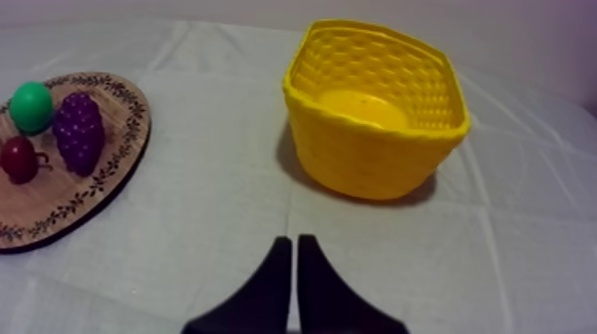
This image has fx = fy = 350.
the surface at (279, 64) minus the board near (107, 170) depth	20.0 cm
